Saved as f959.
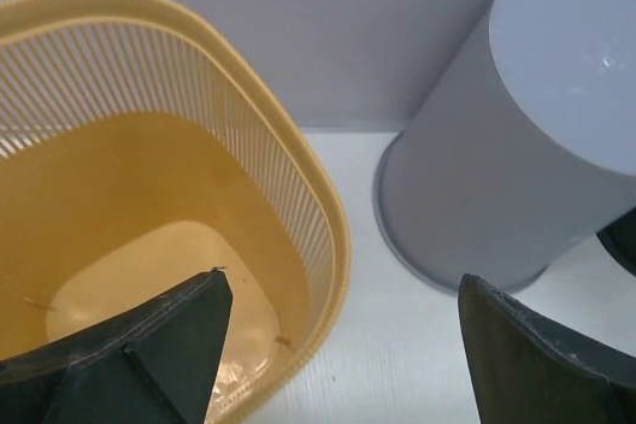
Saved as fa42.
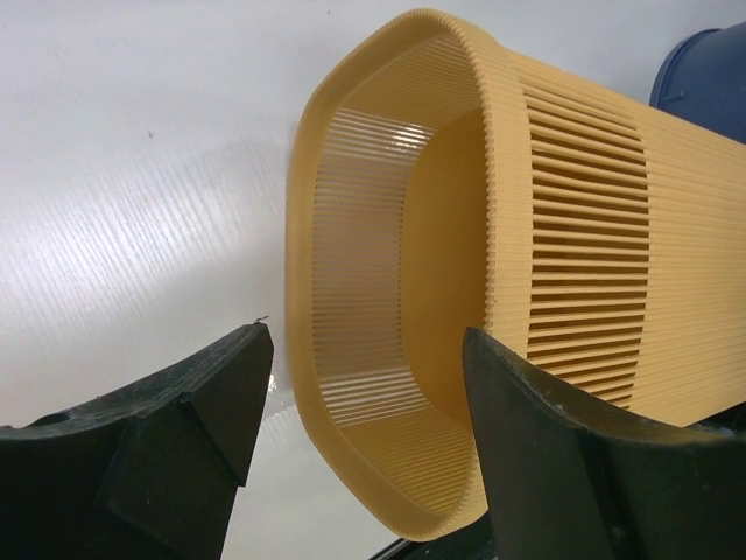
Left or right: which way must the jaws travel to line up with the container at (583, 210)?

Right.

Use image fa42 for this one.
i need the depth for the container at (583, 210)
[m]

0.181 metres.

